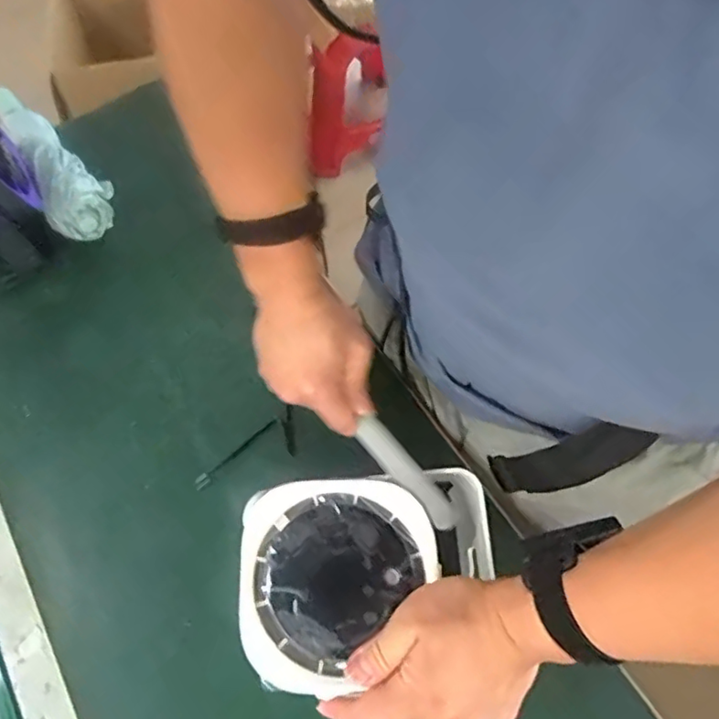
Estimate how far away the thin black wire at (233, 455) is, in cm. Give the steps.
Opposite edges: (194, 487), (279, 419)
Real size: about 10.6 cm
Size in pixels = sqrt((279 - 194)^2 + (487 - 419)^2) = 109 px
Focal length: about 580 px
Depth = focal length * real size / size in pixels = 580 * 10.6 / 109 = 56.4 cm
